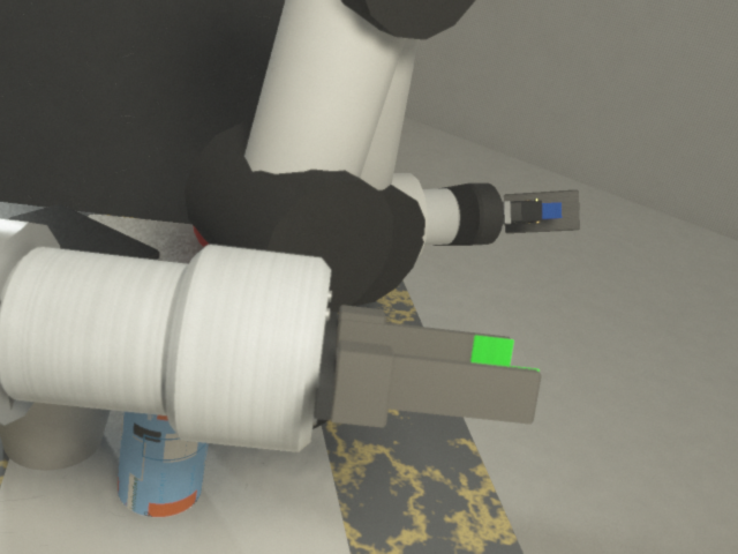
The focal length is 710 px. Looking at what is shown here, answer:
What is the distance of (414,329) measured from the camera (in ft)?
1.041

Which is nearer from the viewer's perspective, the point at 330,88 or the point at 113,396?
the point at 113,396

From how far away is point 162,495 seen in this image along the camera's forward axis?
1.428 feet

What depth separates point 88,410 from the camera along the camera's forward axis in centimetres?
44.8

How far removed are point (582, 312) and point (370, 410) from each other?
2.196m

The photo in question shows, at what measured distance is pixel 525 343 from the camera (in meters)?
2.068

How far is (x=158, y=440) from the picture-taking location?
415 millimetres

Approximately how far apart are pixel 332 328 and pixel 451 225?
0.355 meters

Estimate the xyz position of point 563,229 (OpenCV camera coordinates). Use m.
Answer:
(0.190, -0.047, 0.691)

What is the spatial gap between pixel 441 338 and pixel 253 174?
0.220 m

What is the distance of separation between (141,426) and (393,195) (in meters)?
0.274

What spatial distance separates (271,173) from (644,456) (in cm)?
150.3

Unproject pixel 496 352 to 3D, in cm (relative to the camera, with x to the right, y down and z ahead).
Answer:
(5.7, 3.4, 31.9)

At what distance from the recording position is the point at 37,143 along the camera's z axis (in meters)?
0.986

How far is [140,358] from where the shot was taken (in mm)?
261

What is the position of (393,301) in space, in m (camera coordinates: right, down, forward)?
(0.027, 0.027, 0.773)

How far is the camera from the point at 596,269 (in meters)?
2.703

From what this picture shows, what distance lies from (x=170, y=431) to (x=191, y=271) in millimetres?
180

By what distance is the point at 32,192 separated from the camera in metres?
1.017
